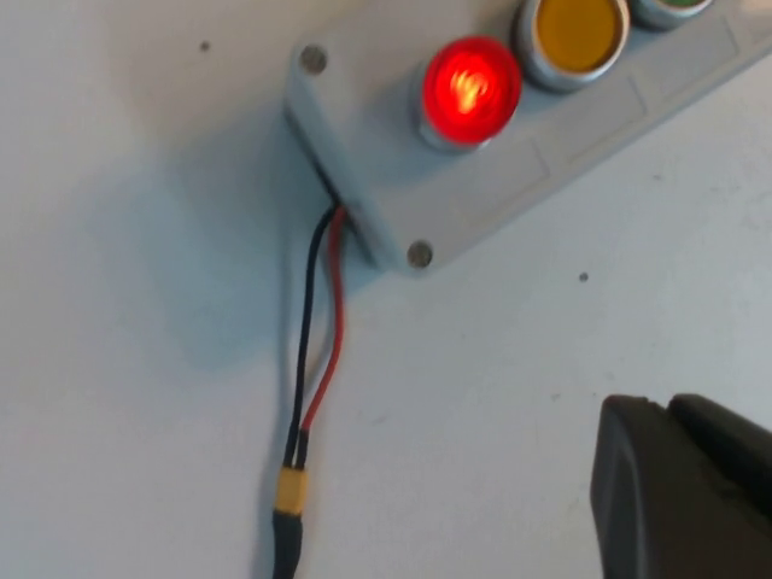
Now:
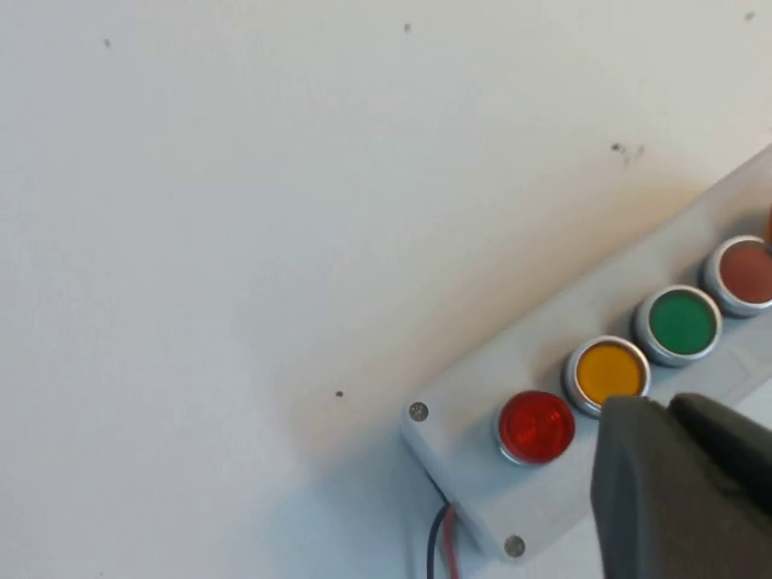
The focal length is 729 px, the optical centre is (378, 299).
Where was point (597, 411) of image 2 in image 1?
[554, 79]
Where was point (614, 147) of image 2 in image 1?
out of view
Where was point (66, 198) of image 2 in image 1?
out of view
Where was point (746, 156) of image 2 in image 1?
out of view
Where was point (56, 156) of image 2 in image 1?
out of view
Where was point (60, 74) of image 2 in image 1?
out of view
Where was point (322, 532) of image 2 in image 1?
[177, 231]
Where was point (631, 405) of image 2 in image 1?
on the gripper
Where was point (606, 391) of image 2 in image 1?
[569, 51]
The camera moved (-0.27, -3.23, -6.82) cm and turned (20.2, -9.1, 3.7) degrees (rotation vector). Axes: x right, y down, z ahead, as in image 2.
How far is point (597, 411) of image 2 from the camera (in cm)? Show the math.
Same point in image 1: (554, 79)
Lens distortion: small
With the camera's turn undone = (554, 79) rotated by (-20.2, 9.1, -3.7) degrees = (666, 324)
Disparity in y = 324 − 411 = -87 px
Pixels from centre = 324 − 299 = 25 px
Depth = (focal length × move down − pixels from centre × move ahead) ÷ disparity = (729 × (-3.23) − 25 × (-6.82)) ÷ (-87) = (-2354.67 − (-170.5)) ÷ (-87) = -2184.17 ÷ (-87) = 25.1 cm
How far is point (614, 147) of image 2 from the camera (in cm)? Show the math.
Same point in image 1: out of view, so can't triangulate
Depth by eye ≈ 36.7 cm
